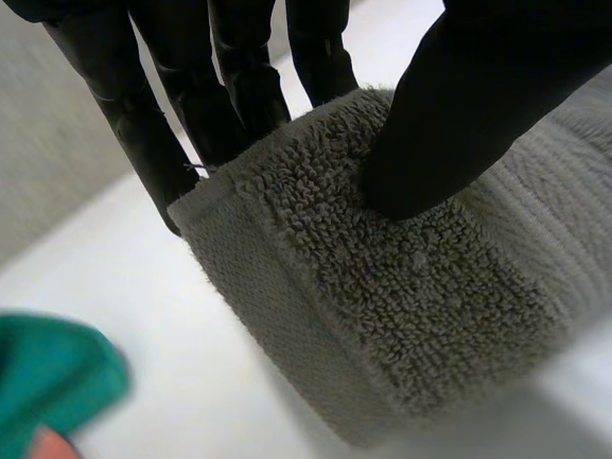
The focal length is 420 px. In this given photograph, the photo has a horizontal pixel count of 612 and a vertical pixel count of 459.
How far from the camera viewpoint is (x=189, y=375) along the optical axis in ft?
0.77

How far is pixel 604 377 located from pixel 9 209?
690 millimetres

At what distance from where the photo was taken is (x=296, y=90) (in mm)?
503

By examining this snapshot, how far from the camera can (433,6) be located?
475 mm

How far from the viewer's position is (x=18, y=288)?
49.2 centimetres

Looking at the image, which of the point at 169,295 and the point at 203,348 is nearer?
the point at 203,348

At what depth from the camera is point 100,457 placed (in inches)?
8.53

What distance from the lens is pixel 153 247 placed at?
0.38 metres

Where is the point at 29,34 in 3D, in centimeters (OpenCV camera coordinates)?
(-35.6, -25.1, 52.7)

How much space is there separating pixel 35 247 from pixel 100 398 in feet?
1.49

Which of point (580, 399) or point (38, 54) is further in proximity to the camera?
point (38, 54)

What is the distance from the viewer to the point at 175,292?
11.90 inches

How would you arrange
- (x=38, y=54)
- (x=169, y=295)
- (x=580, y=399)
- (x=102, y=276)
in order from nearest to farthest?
(x=580, y=399) → (x=169, y=295) → (x=102, y=276) → (x=38, y=54)

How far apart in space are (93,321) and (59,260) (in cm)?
20.5

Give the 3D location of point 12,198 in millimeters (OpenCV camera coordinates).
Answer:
(-416, -44, 581)

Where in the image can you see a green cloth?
(24, 390)

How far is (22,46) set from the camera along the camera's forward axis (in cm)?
52.8

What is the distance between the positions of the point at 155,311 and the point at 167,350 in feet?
0.15
